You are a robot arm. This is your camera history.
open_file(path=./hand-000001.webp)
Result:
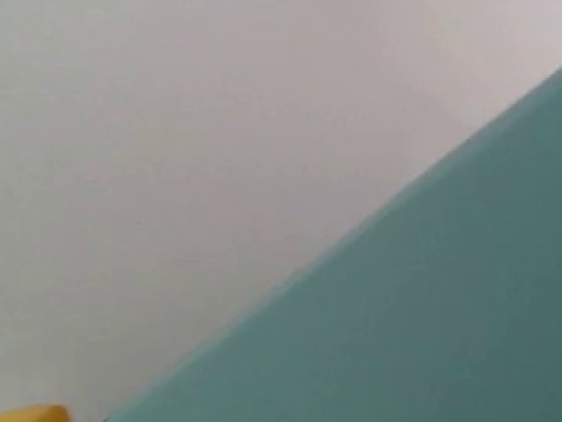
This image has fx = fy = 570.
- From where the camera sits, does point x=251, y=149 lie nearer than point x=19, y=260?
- no
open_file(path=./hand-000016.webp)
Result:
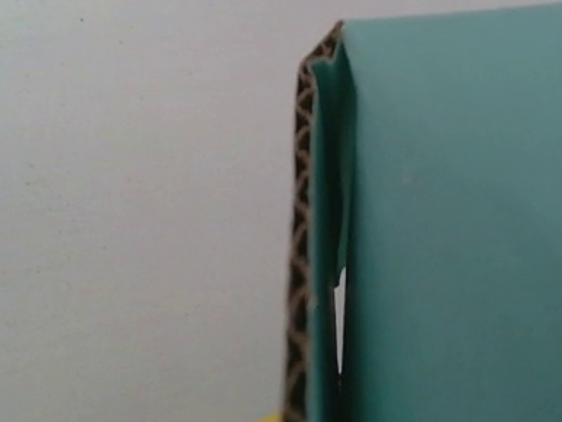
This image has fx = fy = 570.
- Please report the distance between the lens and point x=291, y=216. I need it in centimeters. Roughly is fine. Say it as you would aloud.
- sixteen centimetres
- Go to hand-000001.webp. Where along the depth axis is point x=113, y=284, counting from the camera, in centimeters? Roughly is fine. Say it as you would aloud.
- eighteen centimetres
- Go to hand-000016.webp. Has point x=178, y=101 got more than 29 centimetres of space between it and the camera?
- no
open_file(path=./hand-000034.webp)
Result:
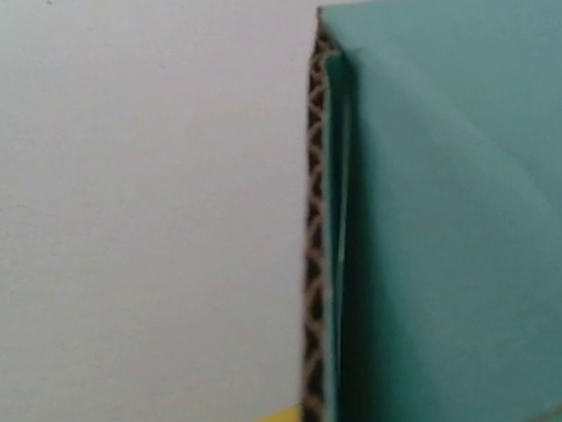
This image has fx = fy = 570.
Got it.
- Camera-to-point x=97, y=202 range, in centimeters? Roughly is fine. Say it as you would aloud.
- fourteen centimetres
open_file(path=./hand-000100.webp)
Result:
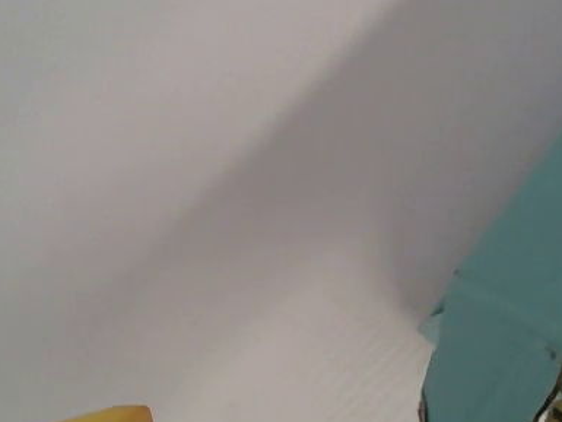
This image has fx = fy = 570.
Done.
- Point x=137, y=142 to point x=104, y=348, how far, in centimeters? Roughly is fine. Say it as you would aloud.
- nine centimetres
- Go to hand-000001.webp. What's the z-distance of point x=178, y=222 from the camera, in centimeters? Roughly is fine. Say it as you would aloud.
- twenty centimetres
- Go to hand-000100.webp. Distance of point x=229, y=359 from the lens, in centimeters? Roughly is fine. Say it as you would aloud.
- twenty-three centimetres
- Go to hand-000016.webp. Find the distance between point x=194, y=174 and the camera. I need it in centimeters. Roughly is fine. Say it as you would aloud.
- sixteen centimetres
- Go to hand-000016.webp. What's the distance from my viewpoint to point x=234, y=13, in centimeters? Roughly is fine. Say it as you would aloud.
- seventeen centimetres
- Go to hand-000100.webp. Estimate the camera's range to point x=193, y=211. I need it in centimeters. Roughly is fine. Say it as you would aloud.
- twenty-five centimetres
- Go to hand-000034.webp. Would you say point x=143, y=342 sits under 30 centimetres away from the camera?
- yes
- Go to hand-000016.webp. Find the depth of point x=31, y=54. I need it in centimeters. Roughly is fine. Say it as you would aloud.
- sixteen centimetres
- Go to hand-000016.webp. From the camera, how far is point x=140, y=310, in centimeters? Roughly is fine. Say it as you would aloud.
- fourteen centimetres
